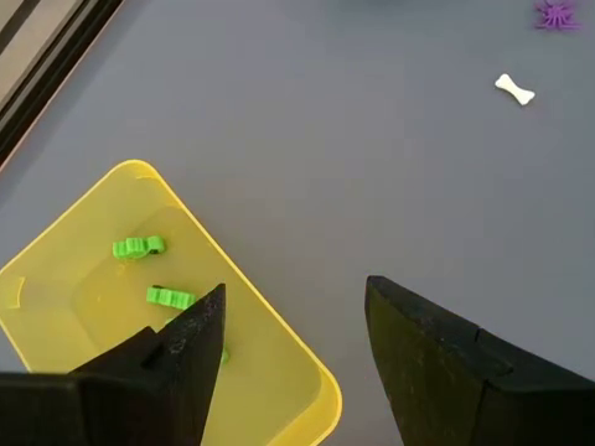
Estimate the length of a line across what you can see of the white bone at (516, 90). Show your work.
True size ≈ 2.6 cm
Edges: (498, 77), (530, 101)
Apparent size = √((530 − 498)² + (101 − 77)²) = 40 px
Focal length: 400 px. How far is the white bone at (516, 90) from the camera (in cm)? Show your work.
Distance from the camera = focal length × true size ÷ apparent size = 400 × 2.6 ÷ 40 = 26.0 cm
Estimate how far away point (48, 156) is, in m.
0.333
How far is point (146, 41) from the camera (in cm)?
33.9
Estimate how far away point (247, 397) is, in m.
0.260
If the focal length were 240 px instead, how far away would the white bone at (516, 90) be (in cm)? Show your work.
Distance from the camera = focal length × true size ÷ apparent size = 240 × 2.6 ÷ 40 = 15.6 cm
